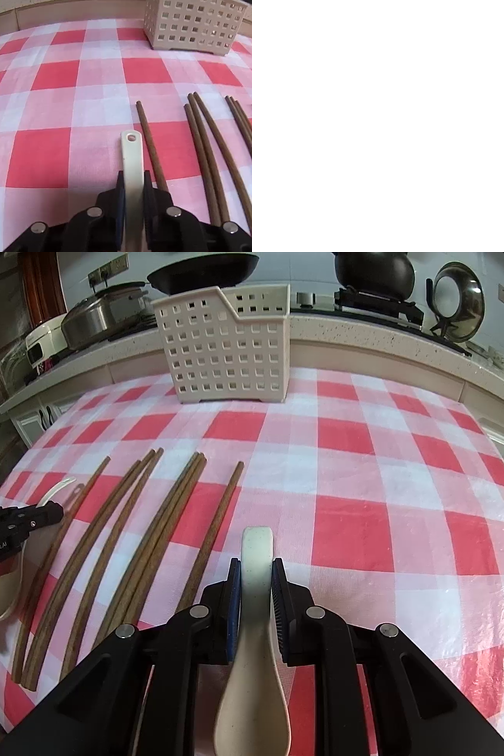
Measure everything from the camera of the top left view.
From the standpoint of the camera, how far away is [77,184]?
0.13 metres

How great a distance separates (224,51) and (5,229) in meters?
0.37

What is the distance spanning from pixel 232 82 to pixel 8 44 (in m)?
0.40

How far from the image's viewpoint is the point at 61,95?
18.9cm

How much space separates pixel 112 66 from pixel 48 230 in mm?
202

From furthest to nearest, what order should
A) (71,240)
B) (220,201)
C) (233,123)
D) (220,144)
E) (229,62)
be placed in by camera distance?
(229,62)
(233,123)
(220,144)
(220,201)
(71,240)

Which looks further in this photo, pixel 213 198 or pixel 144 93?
pixel 144 93

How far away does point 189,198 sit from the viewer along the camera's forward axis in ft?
0.42

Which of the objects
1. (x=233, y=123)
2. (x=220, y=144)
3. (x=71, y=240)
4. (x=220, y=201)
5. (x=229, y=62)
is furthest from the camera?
(x=229, y=62)

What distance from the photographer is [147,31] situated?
27.1 centimetres

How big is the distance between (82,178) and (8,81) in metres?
0.18

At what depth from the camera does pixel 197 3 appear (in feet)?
0.65

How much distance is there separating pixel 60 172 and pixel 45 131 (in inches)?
1.80

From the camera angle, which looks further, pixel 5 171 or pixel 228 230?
pixel 5 171

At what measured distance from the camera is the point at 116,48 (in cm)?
25.7

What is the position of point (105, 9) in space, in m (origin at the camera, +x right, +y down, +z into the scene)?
(-0.044, -0.239, 0.320)

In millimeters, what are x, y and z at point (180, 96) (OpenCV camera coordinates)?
(61, -32, 196)

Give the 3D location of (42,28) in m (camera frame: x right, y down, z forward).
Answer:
(-0.176, -0.203, 0.316)

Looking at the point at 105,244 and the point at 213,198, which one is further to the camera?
the point at 213,198

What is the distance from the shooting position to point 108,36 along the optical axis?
285 millimetres

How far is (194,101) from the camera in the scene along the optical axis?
189 millimetres

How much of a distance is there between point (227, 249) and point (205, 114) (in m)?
0.15

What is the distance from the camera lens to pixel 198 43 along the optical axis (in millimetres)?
253
